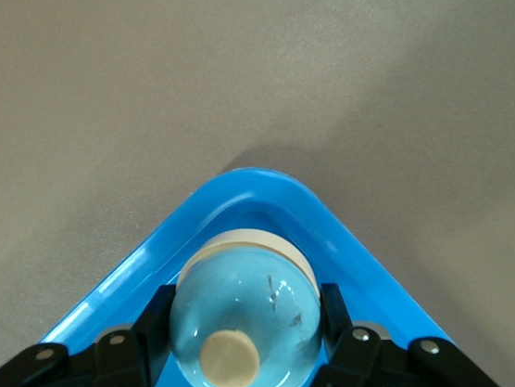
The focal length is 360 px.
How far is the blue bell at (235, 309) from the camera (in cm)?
13.0
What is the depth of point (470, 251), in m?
0.20
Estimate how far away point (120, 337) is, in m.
0.11
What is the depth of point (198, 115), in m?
0.18
